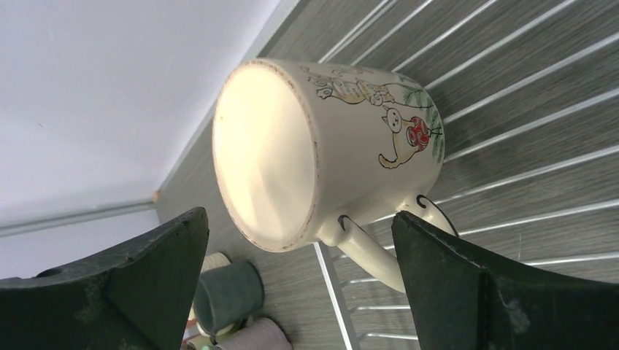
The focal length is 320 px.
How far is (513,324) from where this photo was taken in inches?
2.52

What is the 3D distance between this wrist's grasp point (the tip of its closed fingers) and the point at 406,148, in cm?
7.0

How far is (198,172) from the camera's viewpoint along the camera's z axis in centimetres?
62.6

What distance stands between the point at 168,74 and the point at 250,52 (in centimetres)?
12.5

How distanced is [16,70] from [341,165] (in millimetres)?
428

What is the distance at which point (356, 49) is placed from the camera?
0.294 meters

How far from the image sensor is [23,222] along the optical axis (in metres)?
0.779

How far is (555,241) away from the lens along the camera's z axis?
0.199 metres

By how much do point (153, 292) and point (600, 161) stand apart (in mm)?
232

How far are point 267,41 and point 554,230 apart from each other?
0.352 m

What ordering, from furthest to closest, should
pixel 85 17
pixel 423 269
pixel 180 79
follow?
1. pixel 180 79
2. pixel 85 17
3. pixel 423 269

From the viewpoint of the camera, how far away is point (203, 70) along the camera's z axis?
468 millimetres

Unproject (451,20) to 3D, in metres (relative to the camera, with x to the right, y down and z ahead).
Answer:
(0.105, -0.115, 0.226)

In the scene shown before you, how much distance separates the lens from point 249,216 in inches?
7.24

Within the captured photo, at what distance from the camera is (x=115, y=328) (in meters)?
0.076

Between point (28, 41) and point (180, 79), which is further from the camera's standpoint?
point (180, 79)

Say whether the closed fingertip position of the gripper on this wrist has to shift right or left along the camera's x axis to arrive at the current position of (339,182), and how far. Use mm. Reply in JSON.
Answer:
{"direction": "right", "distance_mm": 19}

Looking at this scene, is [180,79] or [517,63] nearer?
[517,63]

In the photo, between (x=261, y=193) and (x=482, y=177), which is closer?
(x=261, y=193)

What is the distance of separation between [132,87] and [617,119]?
1.687 ft

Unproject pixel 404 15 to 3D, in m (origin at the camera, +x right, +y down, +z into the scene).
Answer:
(0.080, -0.132, 0.253)

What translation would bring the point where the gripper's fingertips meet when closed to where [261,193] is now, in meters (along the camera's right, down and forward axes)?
(-0.021, -0.010, 0.022)

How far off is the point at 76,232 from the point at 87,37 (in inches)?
27.44

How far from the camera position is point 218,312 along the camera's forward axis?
440mm

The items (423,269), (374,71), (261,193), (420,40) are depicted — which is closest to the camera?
(423,269)

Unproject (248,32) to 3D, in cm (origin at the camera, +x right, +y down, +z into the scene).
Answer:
(-7.6, -19.6, 42.0)

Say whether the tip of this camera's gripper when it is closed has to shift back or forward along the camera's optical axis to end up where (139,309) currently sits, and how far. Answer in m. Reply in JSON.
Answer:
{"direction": "back", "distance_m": 0.062}
